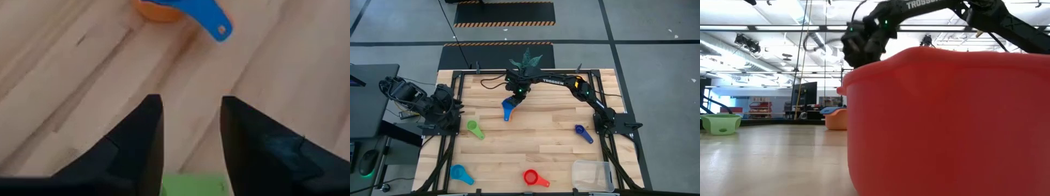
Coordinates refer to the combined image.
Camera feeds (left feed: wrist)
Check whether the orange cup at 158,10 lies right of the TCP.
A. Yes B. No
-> B.
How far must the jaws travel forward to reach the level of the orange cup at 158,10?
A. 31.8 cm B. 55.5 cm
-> A.
